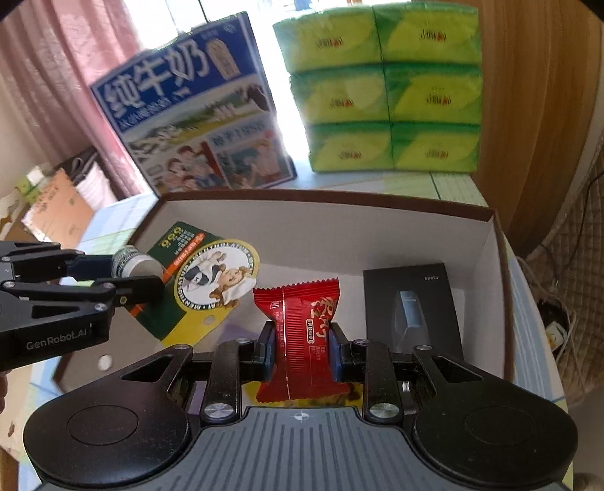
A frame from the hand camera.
Verify: the spot at x=108, y=175 has smaller depth from the camera than the spot at x=96, y=289. Answer: No
Verify: the spot at x=493, y=243 has smaller depth from the camera than the spot at x=181, y=170. Answer: Yes
Verify: the spot at x=479, y=285 has smaller depth from the camera than the spot at x=372, y=53. Answer: Yes
what is distance of the spot at x=182, y=323 to the camera Answer: 0.163 m
